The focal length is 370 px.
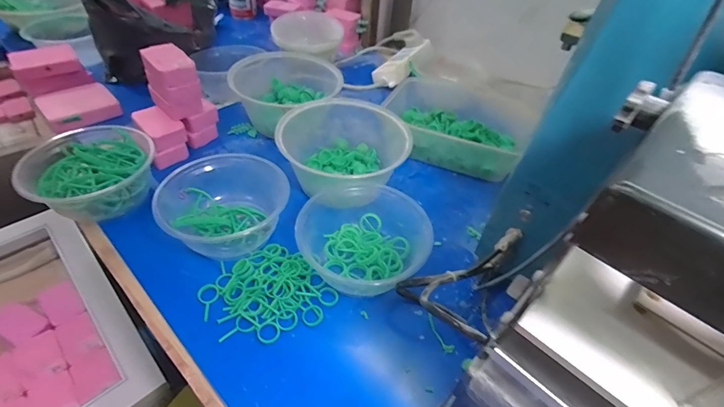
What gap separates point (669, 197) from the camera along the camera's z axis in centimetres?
12.2

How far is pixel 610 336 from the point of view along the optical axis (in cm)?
17.9

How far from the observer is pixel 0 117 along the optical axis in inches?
29.23

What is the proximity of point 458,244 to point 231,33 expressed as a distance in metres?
0.739

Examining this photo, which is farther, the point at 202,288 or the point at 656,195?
the point at 202,288

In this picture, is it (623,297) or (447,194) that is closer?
(623,297)

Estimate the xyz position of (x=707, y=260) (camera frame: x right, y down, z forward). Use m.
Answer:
(0.108, 0.018, 0.116)

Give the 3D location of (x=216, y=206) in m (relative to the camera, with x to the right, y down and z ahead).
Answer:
(-0.173, 0.003, 0.441)

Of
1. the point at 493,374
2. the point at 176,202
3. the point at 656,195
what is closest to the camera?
the point at 656,195

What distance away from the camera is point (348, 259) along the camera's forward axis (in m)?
0.402

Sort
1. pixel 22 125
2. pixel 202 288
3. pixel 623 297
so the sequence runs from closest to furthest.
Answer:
pixel 623 297
pixel 202 288
pixel 22 125

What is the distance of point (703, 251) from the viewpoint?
116 mm

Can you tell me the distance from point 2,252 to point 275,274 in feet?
1.679

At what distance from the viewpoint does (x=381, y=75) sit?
0.685 metres

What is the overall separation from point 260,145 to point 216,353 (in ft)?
1.059

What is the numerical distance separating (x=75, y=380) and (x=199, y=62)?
520mm

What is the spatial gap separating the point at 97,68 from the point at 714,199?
87.2 cm

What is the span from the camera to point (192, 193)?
1.391 feet

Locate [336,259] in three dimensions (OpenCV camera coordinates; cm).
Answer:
(-2.8, 6.1, 40.3)

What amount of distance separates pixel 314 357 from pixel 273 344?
40 mm

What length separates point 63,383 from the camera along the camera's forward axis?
0.469 m

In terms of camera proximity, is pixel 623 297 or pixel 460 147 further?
pixel 460 147

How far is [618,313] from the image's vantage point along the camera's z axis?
18.6 centimetres
